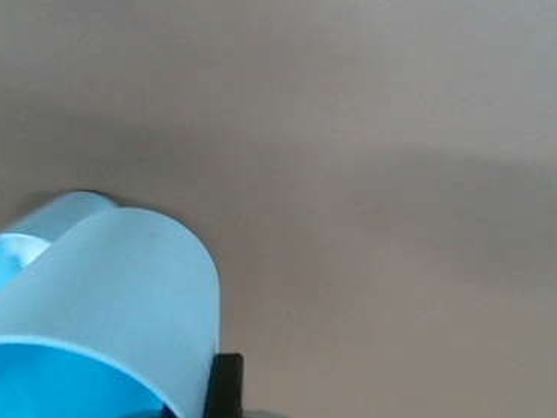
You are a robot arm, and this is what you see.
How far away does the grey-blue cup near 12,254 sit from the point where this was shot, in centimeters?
It's roughly 31.8 centimeters from the lens.
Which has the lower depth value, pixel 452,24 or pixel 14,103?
Pixel 452,24 sits closer.
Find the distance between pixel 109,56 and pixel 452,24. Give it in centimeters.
The distance is about 19.6 centimeters.
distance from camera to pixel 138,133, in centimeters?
Pixel 138,133 sits about 36.0 centimeters away.
